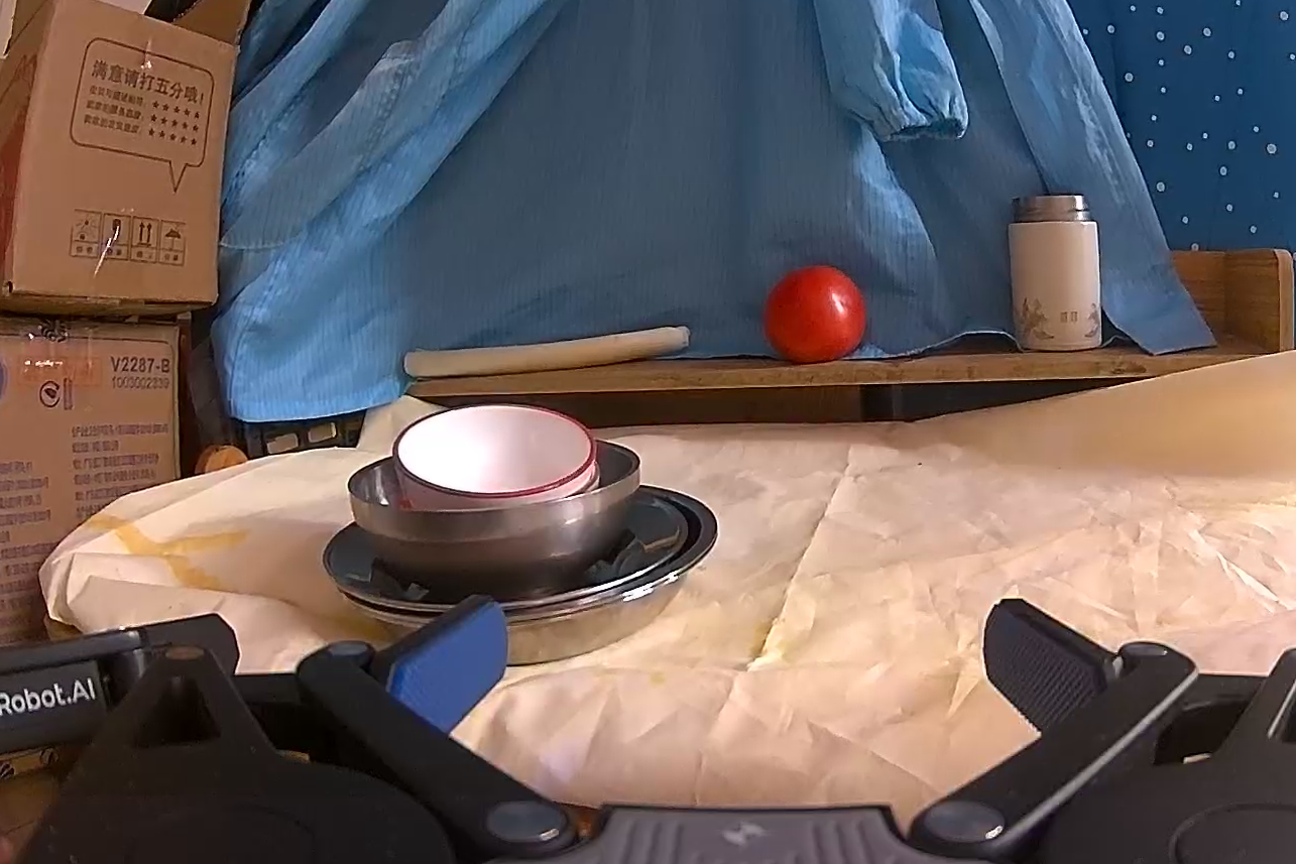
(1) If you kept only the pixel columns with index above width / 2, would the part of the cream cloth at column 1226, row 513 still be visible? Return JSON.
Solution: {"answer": "yes"}
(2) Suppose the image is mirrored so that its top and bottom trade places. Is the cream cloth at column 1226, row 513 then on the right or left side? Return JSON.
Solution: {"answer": "right"}
